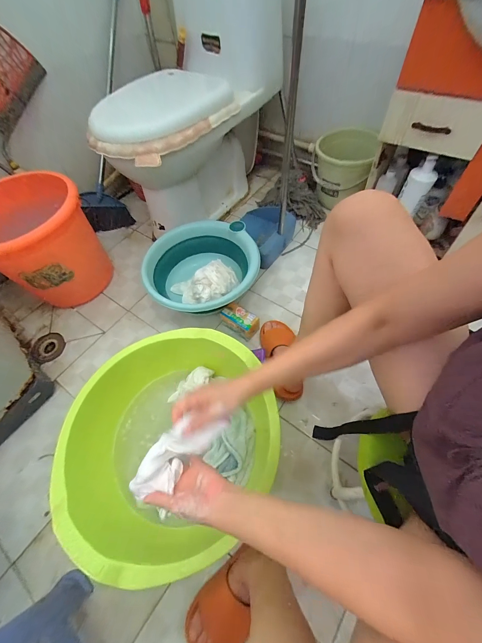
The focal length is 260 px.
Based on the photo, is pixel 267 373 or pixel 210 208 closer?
pixel 267 373

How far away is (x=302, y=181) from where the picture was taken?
109.8 centimetres

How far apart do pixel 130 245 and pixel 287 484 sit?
100.8 centimetres

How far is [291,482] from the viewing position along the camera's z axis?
0.62 meters

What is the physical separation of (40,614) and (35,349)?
2.181 feet

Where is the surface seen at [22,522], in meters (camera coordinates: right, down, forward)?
(-0.501, 0.460, 0.595)

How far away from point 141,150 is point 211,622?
1.02 m

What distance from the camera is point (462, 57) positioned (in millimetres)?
567

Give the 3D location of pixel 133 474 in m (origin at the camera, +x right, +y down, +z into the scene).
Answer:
(-0.243, 0.346, 0.585)

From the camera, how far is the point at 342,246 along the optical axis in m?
0.41

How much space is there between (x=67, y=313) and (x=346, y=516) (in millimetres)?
978

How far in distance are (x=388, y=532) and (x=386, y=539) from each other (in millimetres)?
11

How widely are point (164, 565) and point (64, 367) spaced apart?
63.4cm

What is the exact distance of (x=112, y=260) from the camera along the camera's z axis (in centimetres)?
100.1

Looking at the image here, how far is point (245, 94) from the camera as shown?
792mm

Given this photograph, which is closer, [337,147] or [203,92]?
[203,92]

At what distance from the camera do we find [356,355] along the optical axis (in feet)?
1.25

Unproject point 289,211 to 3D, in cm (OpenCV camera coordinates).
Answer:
(19.5, -44.3, 104.4)

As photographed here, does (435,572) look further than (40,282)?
No

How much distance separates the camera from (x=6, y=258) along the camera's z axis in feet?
2.15

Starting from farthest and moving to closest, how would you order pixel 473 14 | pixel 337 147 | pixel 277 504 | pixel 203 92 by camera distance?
1. pixel 337 147
2. pixel 203 92
3. pixel 473 14
4. pixel 277 504

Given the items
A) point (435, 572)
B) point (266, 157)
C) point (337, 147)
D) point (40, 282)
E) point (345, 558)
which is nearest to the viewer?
point (435, 572)

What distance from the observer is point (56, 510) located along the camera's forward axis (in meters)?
0.45
